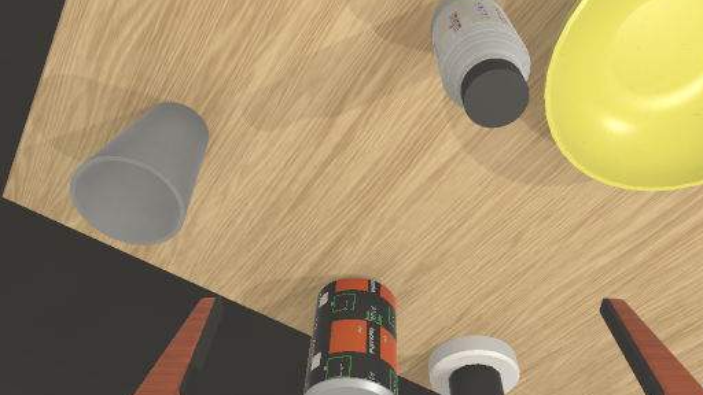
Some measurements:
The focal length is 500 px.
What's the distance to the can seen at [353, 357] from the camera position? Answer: around 38.2 cm
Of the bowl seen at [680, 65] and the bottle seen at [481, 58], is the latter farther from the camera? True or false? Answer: false
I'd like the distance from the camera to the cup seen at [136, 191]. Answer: around 34.7 cm
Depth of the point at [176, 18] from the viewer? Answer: around 32.2 cm
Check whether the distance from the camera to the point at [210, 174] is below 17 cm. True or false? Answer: false
